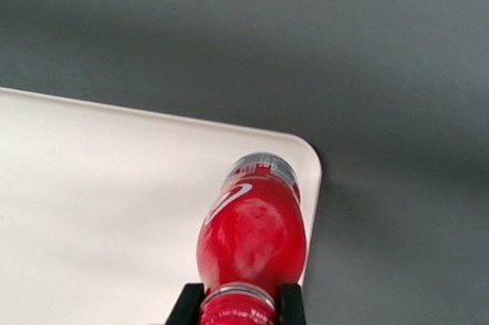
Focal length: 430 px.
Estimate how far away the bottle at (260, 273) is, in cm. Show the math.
Real span ≈ 4.1 cm
Endpoints: (199, 272), (300, 275)
Span in the image = √((300 - 199)² + (275 - 272)²) = 101 px
Depth = focal length · real span / span in the image = 430 · 4.1 / 101 = 17.5 cm
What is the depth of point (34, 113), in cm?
43.4
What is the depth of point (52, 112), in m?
0.43
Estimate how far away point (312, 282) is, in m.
0.41
